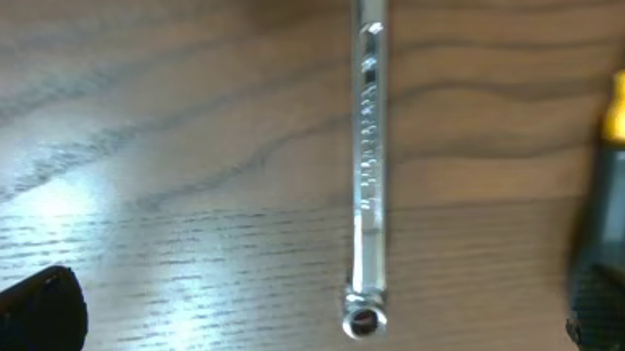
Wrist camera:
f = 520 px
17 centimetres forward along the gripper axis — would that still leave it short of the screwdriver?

No

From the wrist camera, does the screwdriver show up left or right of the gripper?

Right

